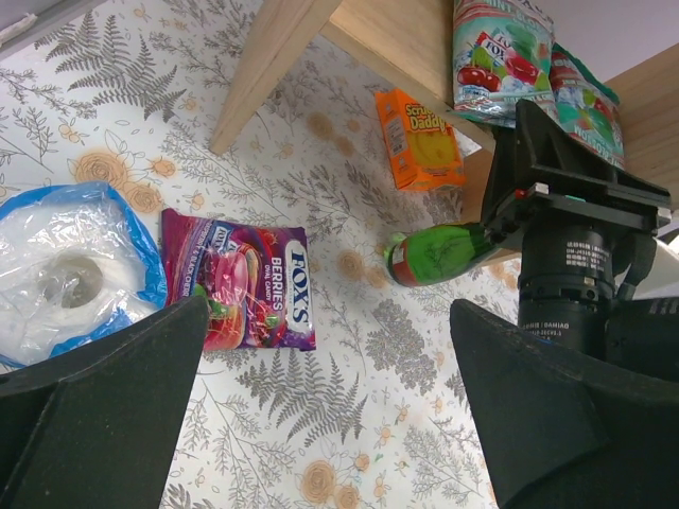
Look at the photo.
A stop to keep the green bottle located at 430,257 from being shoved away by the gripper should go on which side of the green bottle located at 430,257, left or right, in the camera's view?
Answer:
right
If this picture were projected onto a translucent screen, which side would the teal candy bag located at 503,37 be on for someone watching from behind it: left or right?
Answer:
left
